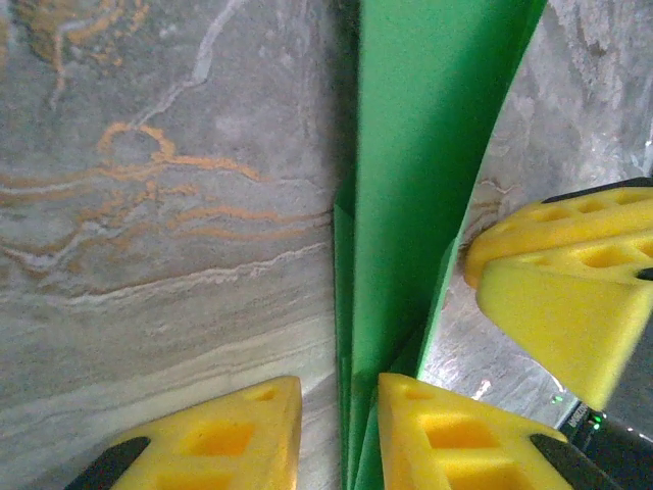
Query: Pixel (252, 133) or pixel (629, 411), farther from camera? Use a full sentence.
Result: Seen from the camera, of pixel (252, 133) and pixel (629, 411) the further one is pixel (629, 411).
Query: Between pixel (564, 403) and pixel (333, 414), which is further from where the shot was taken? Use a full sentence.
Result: Of pixel (333, 414) and pixel (564, 403), the camera is farther from pixel (564, 403).
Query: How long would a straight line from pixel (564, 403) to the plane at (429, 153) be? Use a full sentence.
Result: Pixel (564, 403) and the plane at (429, 153) sit about 12.3 in from each other.
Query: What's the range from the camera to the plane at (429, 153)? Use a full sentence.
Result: The camera sees the plane at (429, 153) at a depth of 3.8 in.
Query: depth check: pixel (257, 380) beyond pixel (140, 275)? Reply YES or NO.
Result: YES
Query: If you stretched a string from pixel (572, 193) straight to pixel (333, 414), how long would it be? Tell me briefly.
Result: Straight-line distance, pixel (572, 193) to pixel (333, 414): 4.3 in.
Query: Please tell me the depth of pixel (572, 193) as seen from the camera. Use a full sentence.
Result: Looking through the camera, pixel (572, 193) is about 5.5 in away.
